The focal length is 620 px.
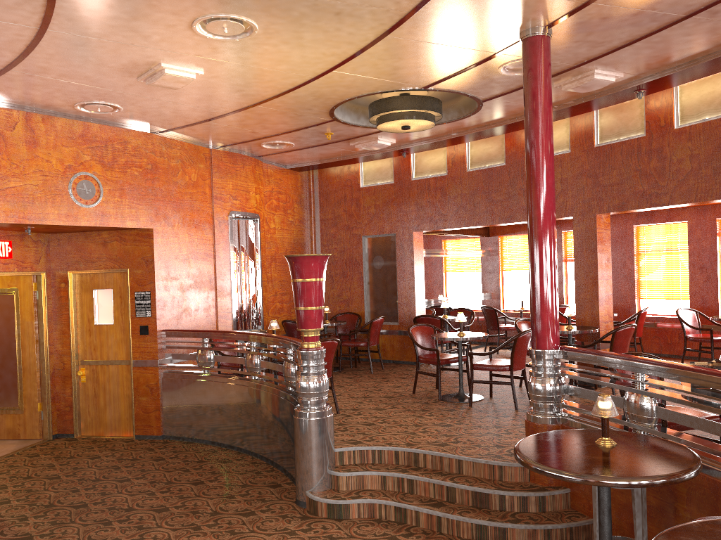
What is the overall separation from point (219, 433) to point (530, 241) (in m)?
4.09

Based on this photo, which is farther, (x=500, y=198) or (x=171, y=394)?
(x=500, y=198)

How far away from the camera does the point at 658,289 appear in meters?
9.68

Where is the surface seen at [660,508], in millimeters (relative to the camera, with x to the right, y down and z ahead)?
(1768, 1352, 3676)

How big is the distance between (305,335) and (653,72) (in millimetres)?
3983

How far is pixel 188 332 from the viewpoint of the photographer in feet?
23.4

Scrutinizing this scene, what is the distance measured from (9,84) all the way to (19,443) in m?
4.18

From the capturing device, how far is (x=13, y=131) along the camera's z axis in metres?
6.03

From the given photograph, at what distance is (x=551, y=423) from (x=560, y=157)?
4.25 metres

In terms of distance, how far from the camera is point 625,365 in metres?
3.98

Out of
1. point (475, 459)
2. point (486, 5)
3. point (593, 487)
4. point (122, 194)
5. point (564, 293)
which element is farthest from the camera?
point (564, 293)

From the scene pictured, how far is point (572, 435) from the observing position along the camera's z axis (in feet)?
10.9

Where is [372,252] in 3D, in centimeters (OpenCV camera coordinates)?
(20, -42, 1011)

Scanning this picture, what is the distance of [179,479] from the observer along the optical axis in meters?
5.80

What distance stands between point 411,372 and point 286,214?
3.20m

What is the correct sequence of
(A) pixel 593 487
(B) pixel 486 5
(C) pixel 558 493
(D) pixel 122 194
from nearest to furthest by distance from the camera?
(A) pixel 593 487 < (B) pixel 486 5 < (C) pixel 558 493 < (D) pixel 122 194

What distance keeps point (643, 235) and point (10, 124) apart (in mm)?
8713

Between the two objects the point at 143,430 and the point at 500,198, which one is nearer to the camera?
the point at 143,430

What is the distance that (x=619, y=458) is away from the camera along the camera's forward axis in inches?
114

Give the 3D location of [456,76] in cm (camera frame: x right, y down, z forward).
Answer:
(87, -183, 564)

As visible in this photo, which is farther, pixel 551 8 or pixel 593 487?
pixel 551 8

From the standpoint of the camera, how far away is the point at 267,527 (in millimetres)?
4618

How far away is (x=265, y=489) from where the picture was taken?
17.8ft
